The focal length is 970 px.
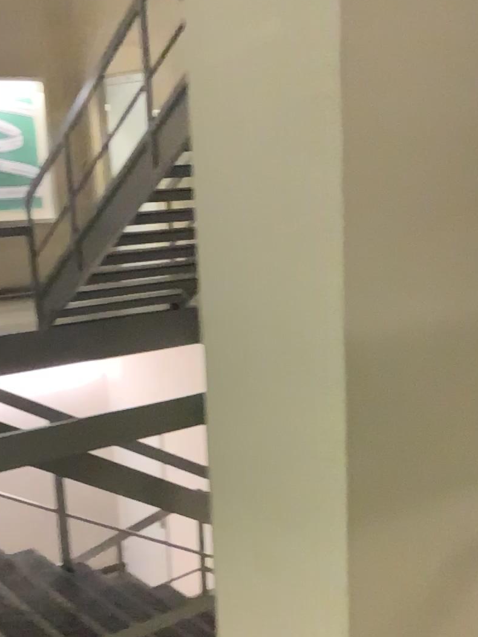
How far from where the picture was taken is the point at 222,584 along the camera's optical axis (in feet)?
5.49

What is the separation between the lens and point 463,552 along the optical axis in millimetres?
1567

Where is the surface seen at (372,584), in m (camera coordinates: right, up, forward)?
(0.21, -0.41, 1.46)

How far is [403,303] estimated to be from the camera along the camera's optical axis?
57.1 inches

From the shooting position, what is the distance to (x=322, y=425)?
4.72 feet

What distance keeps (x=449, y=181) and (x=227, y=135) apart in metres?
0.35

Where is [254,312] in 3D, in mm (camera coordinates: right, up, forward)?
(25, 9, 1522)

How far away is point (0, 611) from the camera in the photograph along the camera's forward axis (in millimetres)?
3936

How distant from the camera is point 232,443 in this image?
1616 millimetres

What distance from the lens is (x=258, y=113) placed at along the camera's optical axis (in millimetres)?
1452

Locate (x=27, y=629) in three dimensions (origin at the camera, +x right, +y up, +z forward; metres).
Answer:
(-0.85, -1.26, 3.84)

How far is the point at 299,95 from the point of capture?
4.51 ft

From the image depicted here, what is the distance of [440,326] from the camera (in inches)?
58.3

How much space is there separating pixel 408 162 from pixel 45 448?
1133mm
